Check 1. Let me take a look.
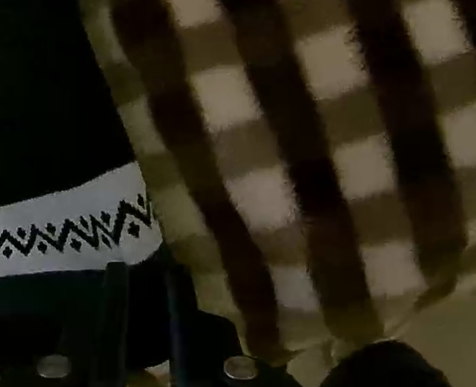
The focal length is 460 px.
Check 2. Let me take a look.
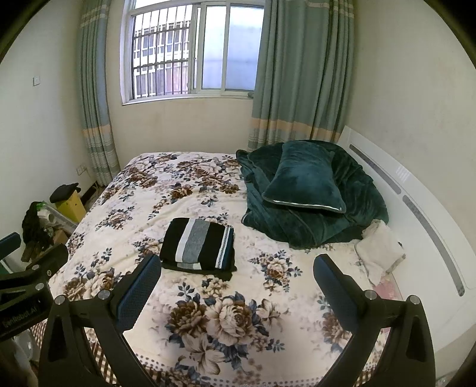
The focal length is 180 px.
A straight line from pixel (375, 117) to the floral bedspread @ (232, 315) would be 152 cm long.
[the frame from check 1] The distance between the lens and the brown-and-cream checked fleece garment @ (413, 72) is 10 cm.
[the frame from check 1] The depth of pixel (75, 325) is 9 cm.
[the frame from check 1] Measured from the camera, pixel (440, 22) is 9 cm away.
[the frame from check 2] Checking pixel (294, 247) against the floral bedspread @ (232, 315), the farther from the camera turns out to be pixel (294, 247).
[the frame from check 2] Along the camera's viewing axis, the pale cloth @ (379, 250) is 70 cm out.
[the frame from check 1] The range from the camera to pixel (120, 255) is 13 cm.
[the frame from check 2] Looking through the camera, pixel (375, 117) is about 98 cm away.
